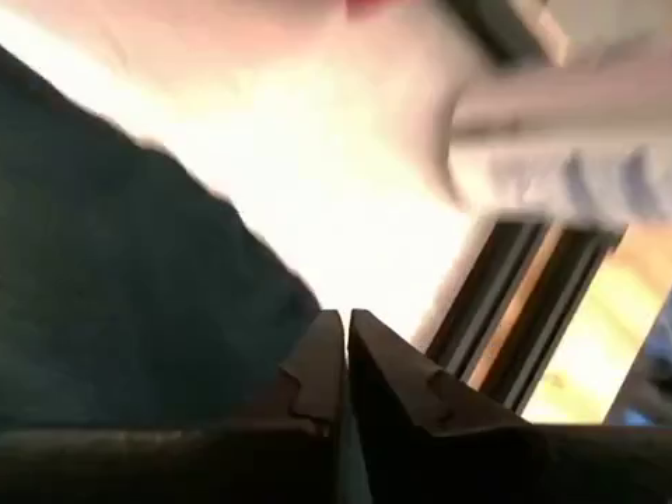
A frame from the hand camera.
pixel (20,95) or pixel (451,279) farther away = pixel (451,279)
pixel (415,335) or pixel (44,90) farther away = pixel (415,335)
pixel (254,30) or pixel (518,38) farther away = pixel (518,38)
